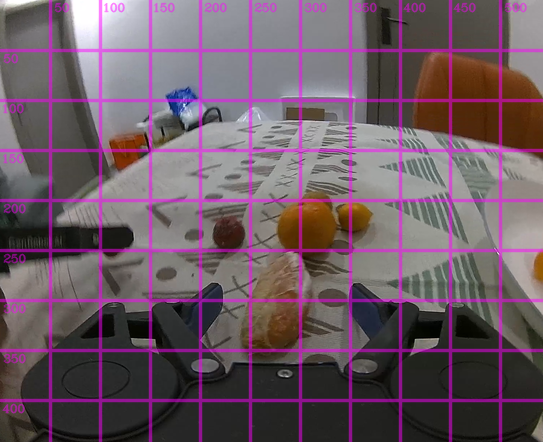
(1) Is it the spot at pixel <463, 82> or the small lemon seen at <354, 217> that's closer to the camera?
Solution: That's the small lemon seen at <354, 217>.
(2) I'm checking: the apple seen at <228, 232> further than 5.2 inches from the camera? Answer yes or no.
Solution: yes
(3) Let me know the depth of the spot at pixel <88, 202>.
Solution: Its depth is about 12.5 inches.
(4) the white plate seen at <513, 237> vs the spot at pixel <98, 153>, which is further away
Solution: the spot at pixel <98, 153>
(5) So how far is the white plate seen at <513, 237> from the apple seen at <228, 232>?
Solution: About 9.5 inches apart.
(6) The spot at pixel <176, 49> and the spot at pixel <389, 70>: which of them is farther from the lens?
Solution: My answer is the spot at pixel <176, 49>.
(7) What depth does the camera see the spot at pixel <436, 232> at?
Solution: 7.7 inches or so.
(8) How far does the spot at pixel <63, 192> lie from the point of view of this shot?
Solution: The camera is 79.4 inches from the spot at pixel <63, 192>.
